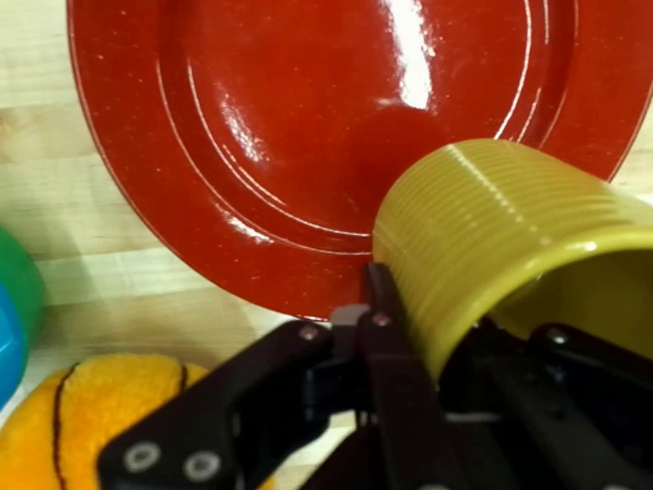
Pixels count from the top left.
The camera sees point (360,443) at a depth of 8.8 cm.
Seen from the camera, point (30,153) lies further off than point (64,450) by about 4.4 cm.
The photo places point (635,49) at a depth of 23.4 cm.
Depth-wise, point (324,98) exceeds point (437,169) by 7.5 cm.
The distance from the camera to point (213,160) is 24.5 cm.
